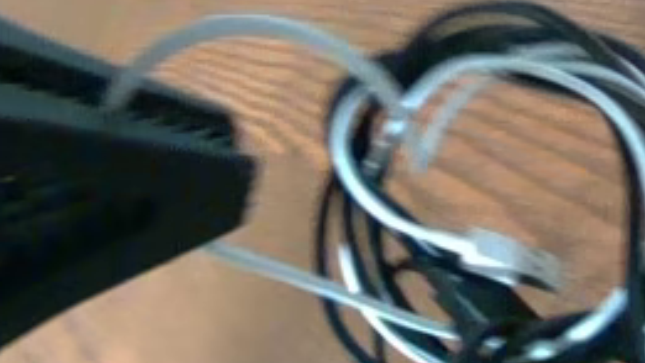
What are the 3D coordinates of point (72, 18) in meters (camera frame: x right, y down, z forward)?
(-0.253, -0.166, 0.880)

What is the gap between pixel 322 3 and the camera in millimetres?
540

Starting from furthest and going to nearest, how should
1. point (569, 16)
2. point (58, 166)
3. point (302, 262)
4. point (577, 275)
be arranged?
point (302, 262)
point (569, 16)
point (577, 275)
point (58, 166)

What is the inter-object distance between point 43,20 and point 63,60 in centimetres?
78.9

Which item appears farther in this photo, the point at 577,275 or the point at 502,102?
the point at 502,102

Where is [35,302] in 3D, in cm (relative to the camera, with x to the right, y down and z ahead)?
(-4.2, 1.8, 12.5)

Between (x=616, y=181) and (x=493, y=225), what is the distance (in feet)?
0.197

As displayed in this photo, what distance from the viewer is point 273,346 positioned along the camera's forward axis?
0.431 meters

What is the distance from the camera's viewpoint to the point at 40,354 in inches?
27.74

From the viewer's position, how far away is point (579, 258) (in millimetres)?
290

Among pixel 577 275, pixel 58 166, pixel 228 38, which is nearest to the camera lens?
pixel 58 166

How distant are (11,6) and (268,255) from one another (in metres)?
0.515

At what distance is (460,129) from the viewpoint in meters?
0.375

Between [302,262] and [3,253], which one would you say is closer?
[3,253]

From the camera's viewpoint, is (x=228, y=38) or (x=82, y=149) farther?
(x=228, y=38)

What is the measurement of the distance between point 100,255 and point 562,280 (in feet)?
0.680

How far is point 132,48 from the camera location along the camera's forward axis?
82.4 cm

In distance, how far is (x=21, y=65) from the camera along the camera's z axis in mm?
127

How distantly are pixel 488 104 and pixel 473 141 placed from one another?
0.73 inches

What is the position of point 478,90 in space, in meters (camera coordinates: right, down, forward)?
(0.074, -0.043, 0.375)

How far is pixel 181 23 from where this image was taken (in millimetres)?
738

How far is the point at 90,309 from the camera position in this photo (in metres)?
0.657

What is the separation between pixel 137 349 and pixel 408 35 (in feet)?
0.938
